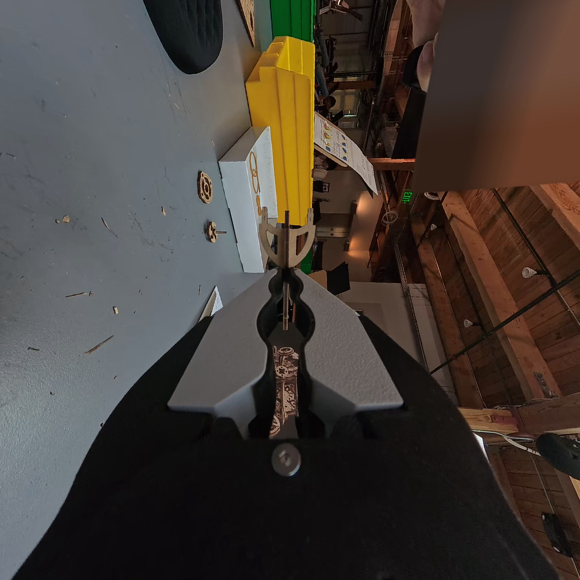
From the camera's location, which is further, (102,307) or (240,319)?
(102,307)

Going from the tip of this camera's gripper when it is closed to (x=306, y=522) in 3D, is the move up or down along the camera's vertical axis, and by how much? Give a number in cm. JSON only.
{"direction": "down", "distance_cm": 5.3}

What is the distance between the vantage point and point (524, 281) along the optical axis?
3.039 meters

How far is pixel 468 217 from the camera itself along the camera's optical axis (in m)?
4.147

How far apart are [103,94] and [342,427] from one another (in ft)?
0.630

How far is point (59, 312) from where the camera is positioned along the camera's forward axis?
0.111 meters

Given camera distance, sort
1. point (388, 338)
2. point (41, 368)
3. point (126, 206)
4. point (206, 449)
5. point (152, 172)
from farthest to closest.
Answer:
point (152, 172) → point (126, 206) → point (41, 368) → point (388, 338) → point (206, 449)

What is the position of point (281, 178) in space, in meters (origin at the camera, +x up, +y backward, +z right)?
(0.222, -0.486, -0.016)

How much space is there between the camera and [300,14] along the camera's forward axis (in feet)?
1.954

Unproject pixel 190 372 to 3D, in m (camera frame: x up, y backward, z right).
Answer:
(-0.025, -0.073, -0.030)

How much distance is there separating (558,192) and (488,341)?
2077 mm

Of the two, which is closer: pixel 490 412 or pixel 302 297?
pixel 302 297

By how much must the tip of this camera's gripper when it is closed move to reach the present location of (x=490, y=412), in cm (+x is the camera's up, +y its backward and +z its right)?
(-124.3, -229.7, 201.6)

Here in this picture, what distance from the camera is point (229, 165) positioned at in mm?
281

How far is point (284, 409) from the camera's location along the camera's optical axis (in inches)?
12.63

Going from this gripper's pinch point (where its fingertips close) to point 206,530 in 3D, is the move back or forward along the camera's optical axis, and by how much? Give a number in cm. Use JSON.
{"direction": "back", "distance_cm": 11.2}

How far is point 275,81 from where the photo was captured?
0.361 meters

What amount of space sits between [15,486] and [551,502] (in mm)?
4367

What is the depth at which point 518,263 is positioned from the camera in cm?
314.6

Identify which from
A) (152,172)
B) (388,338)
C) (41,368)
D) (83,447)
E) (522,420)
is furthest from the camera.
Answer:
(522,420)

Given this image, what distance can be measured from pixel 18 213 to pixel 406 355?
15.3 cm

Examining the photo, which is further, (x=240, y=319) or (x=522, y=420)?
(x=522, y=420)

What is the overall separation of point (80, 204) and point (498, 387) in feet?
15.064

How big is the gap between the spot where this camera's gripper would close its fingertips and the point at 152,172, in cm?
12.0

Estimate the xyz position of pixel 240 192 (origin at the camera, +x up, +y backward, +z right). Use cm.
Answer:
(12.1, -30.2, -6.1)

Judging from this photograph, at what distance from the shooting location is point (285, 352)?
371 millimetres

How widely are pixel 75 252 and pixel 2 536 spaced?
0.378ft
